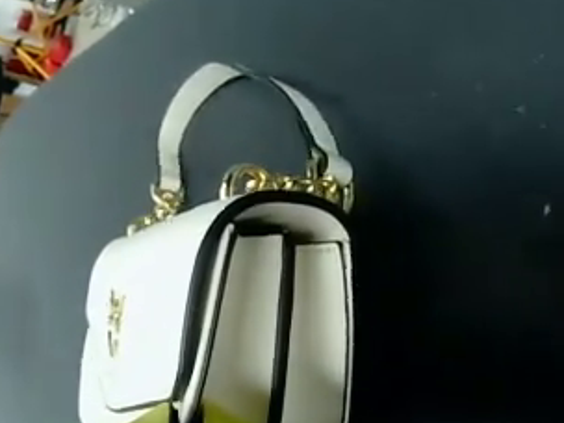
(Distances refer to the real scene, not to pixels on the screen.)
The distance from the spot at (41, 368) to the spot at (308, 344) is 43.2 cm.
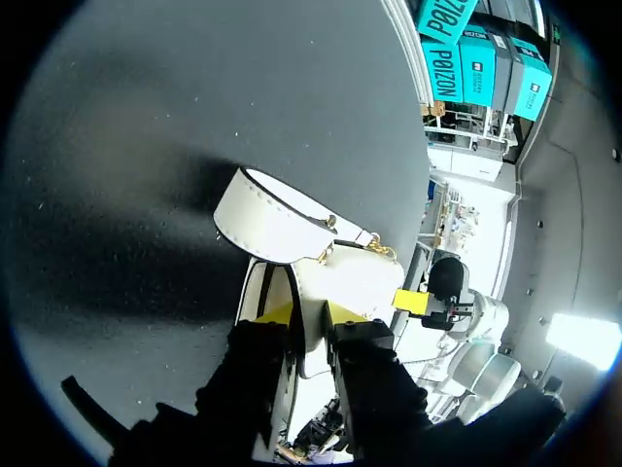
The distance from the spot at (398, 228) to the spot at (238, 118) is 35.5 cm.
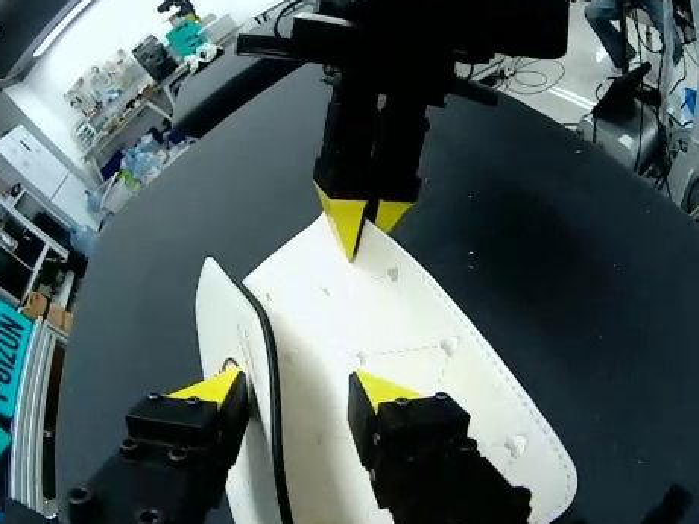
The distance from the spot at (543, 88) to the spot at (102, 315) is 204.3 cm.
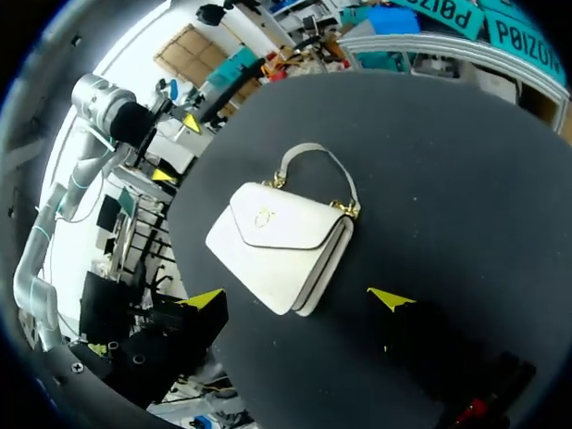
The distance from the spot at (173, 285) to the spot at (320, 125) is 241.7 cm.
